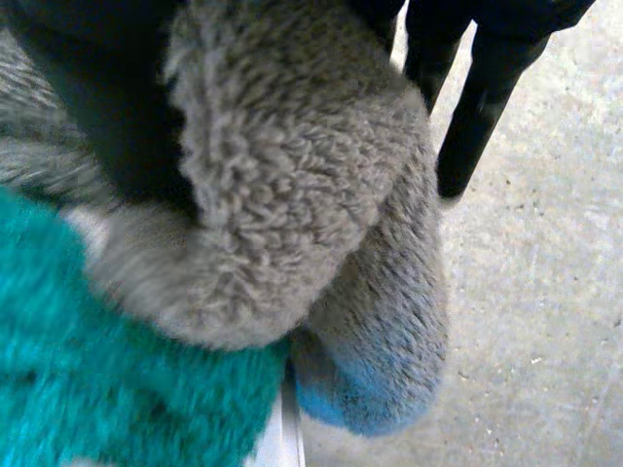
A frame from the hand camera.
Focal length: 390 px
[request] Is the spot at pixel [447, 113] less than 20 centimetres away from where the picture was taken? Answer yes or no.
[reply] No
